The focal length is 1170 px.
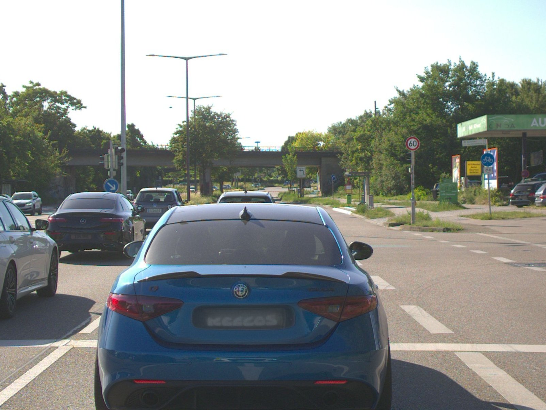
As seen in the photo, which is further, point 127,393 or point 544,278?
point 544,278

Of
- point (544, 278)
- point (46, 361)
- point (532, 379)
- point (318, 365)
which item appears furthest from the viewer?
point (544, 278)

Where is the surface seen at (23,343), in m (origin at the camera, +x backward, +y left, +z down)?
(-11.46, 2.44, 1.34)

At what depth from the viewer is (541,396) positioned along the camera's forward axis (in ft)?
28.5

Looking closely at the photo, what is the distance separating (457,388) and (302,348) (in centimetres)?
300

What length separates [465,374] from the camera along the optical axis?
9.77 m

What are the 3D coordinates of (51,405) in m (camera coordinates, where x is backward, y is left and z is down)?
(-8.25, 1.56, 1.40)

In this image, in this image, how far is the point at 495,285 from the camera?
18696 millimetres

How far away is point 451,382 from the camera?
926cm

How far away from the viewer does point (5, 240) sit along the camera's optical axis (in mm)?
13132

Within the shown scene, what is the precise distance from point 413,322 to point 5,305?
4597mm

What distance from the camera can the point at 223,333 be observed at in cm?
655

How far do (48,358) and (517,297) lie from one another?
27.1 ft

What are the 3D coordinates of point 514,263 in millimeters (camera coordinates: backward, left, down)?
(-24485, -5077, 1210)

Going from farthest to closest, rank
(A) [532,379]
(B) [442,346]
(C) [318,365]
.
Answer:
(B) [442,346] → (A) [532,379] → (C) [318,365]

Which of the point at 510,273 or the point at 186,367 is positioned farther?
the point at 510,273

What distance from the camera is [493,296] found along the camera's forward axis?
1674 centimetres

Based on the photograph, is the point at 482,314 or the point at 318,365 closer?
the point at 318,365

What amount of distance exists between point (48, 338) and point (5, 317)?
129cm

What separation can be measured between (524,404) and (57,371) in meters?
3.81

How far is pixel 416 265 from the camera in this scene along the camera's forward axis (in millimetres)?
23374

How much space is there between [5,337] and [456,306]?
20.0 ft

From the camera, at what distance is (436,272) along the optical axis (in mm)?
21390
